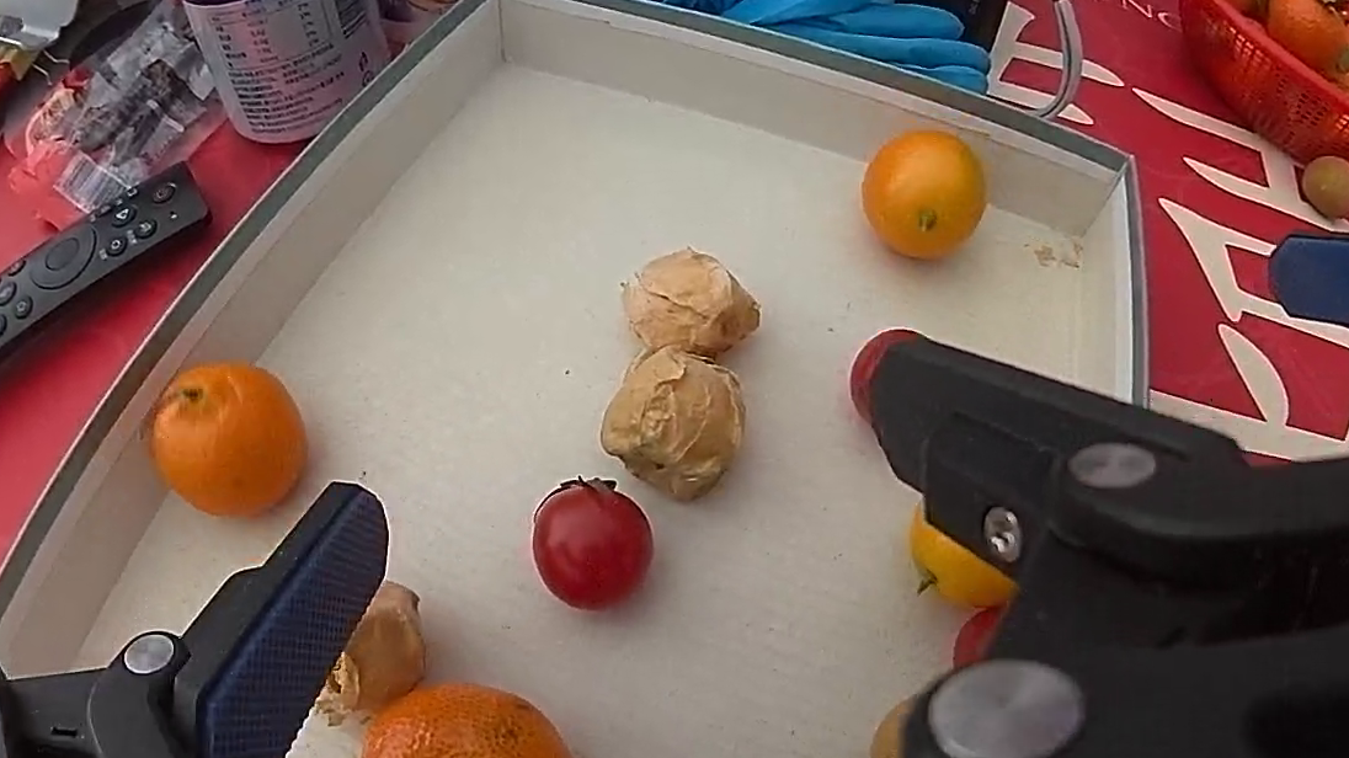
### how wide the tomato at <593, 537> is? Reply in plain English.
In reality, the tomato at <593, 537> is 0.024 m wide.

